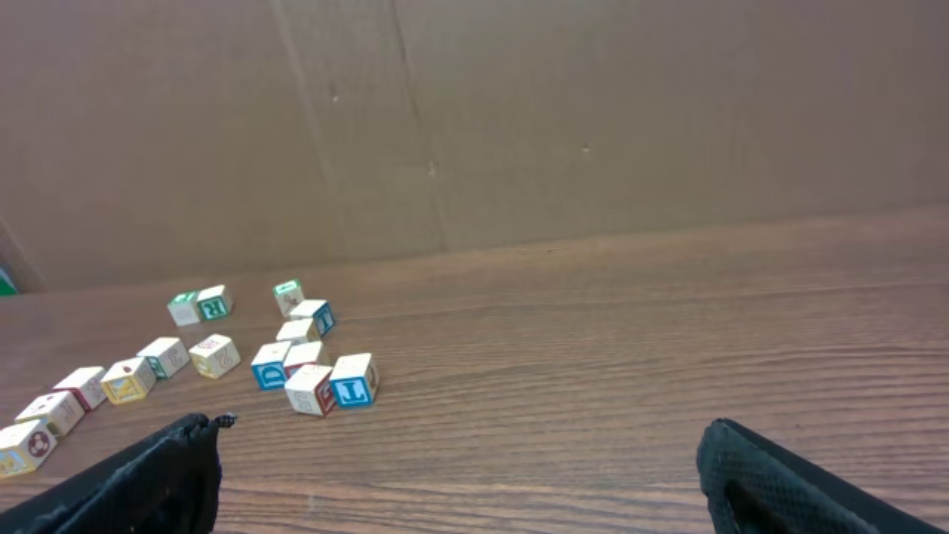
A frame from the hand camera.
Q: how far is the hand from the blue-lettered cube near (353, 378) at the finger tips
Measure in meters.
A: Approx. 0.310 m.
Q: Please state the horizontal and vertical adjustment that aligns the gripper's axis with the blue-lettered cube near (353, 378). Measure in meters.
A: 0.095 m left / 0.171 m down.
